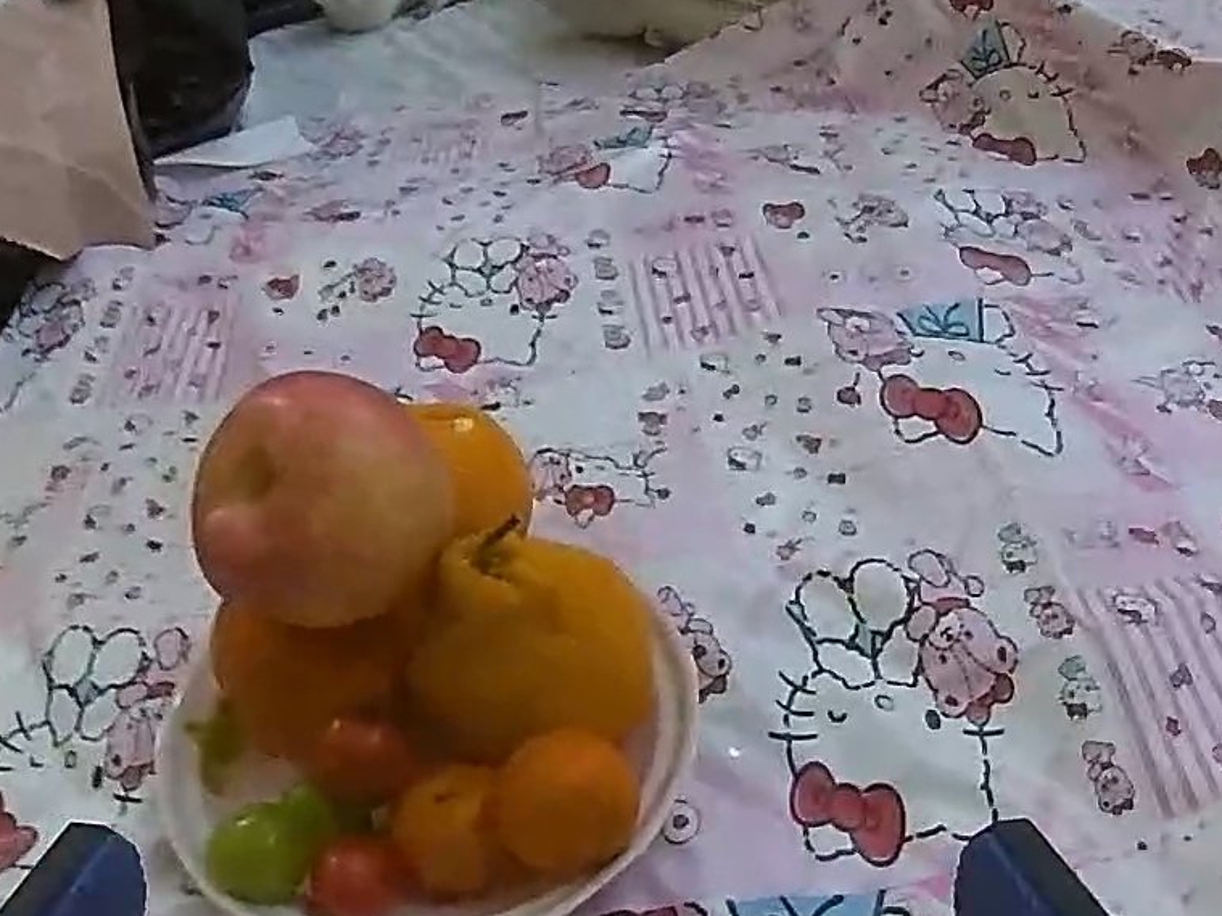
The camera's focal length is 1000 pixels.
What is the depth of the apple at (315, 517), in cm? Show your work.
Real size: about 7.4 cm
Endpoints: (275, 617), (369, 385)
Size in pixels = sqrt((369 - 275)^2 + (617 - 385)^2) = 250 px
Depth = focal length * real size / size in pixels = 1000 * 7.4 / 250 = 29.6 cm
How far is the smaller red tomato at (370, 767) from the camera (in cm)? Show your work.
Real size: about 3.2 cm
Endpoints: (324, 729), (400, 791)
Size in pixels = sqrt((400 - 324)^2 + (791 - 729)^2) = 98 px
Depth = focal length * real size / size in pixels = 1000 * 3.2 / 98 = 32.7 cm
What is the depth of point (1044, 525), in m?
0.384
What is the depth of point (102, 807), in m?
0.357
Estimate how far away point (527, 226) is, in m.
0.649
